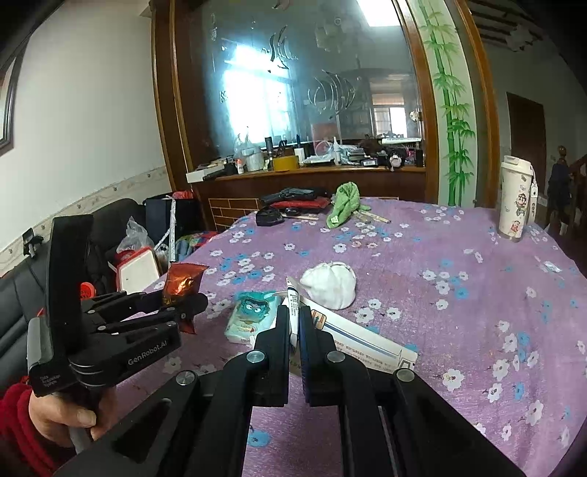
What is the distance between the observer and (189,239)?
45.30 inches

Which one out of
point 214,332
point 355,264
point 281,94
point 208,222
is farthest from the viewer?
point 208,222

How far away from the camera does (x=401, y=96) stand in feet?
2.16

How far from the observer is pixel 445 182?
73.9 centimetres

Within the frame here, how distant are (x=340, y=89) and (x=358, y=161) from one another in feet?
1.16

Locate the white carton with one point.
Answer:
(363,341)

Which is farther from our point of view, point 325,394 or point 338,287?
point 338,287

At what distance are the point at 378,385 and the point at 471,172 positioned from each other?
1.00 meters

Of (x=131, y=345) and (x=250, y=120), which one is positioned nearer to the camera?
(x=131, y=345)

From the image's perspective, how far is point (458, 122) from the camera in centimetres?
58.3

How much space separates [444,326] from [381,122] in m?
0.85

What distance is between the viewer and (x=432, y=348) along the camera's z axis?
18.6cm

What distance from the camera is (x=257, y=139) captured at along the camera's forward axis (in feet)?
3.48

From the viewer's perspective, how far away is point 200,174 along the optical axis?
1066 millimetres

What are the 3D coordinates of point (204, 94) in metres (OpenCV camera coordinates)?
(-0.537, -1.011, 1.094)

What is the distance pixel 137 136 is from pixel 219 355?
1725 mm

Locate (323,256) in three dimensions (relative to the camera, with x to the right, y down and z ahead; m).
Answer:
(0.060, 0.007, 0.390)

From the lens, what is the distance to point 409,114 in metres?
0.68
